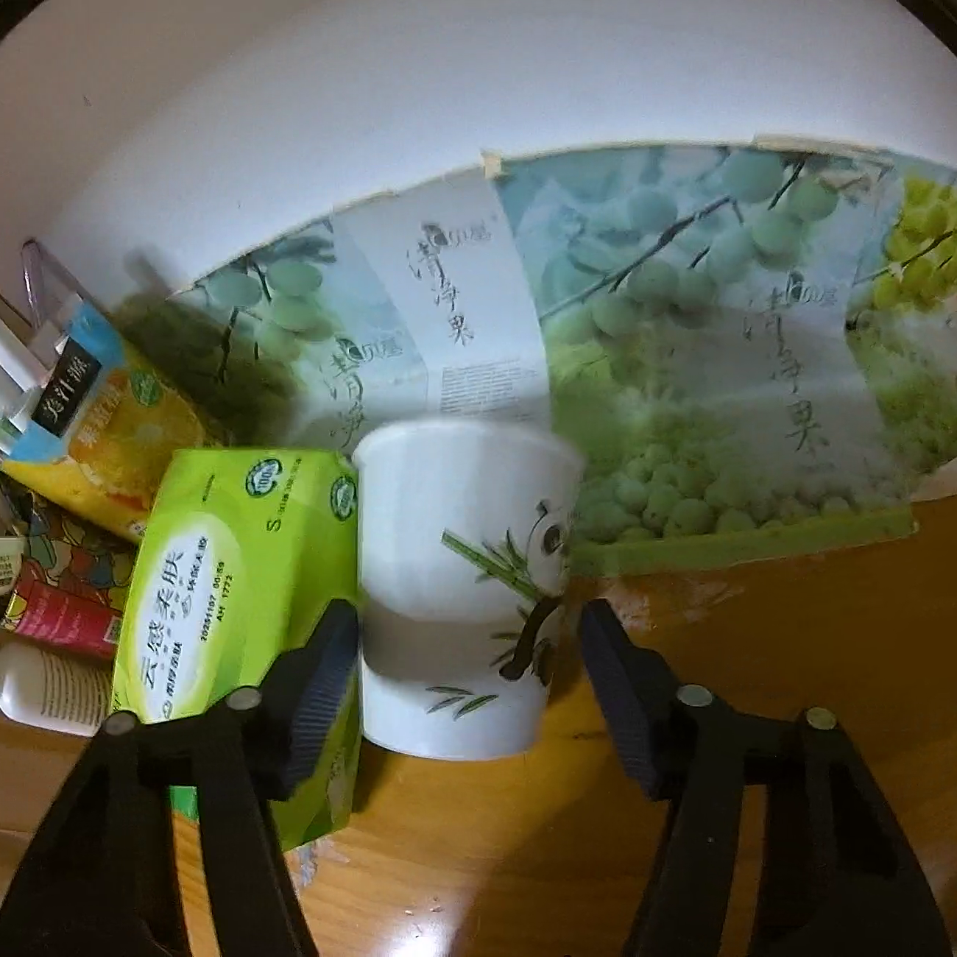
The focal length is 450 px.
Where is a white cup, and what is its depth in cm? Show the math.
Position in the image: (465, 516)
Endpoints: (362, 589), (563, 589)
Span in the image = 563 - 362 = 201 px
Real span ≈ 5.4 cm
Depth = focal length · real span / span in the image = 450 · 5.4 / 201 = 12.1 cm
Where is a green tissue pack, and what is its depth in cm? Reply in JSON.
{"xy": [249, 546], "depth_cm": 12.2}
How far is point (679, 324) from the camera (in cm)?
17.5
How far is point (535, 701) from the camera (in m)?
0.112
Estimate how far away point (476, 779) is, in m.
0.132
